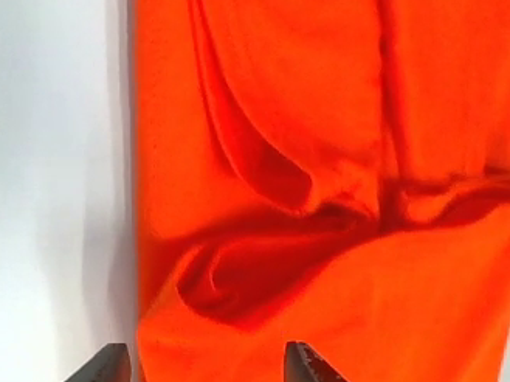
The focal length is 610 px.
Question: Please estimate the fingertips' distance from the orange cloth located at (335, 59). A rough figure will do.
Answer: ~13 centimeters

